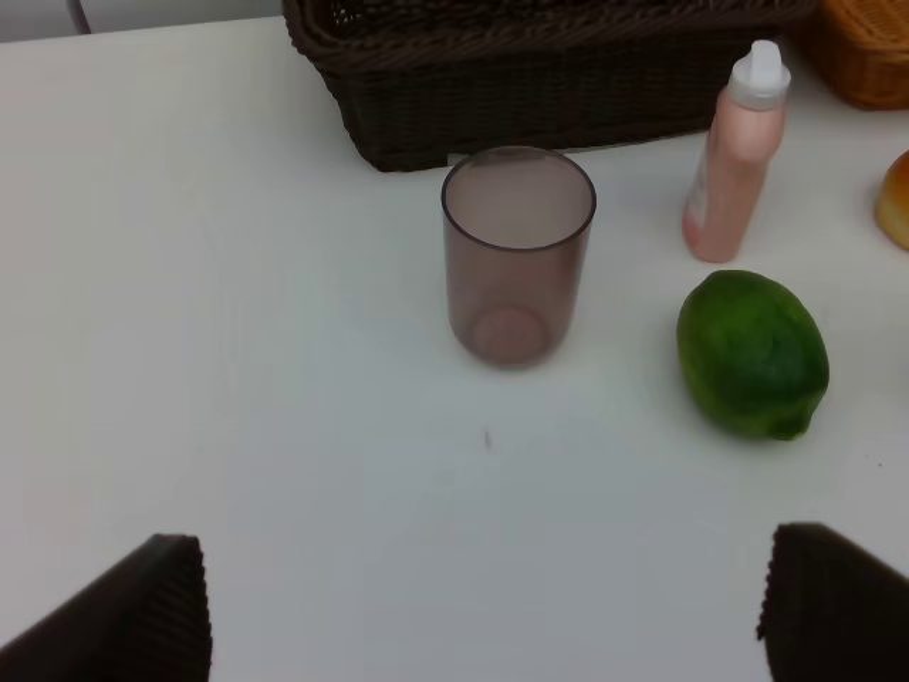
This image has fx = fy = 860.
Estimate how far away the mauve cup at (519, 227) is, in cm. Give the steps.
Real span ≈ 11.4 cm
Edge pixels: (519, 147), (519, 365)
Span in the image = 365 - 147 = 218 px
Depth = focal length · real span / span in the image = 860 · 11.4 / 218 = 45.0 cm
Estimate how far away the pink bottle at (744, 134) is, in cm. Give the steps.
Real span ≈ 12.8 cm
Edge pixels: (706, 261), (773, 43)
Span in the image = √((773 - 706)² + (261 - 43)²) = 228 px
Depth = focal length · real span / span in the image = 860 · 12.8 / 228 = 48.3 cm
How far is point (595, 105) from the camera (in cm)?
53.5
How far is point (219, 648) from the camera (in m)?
0.369
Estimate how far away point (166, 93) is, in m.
0.626
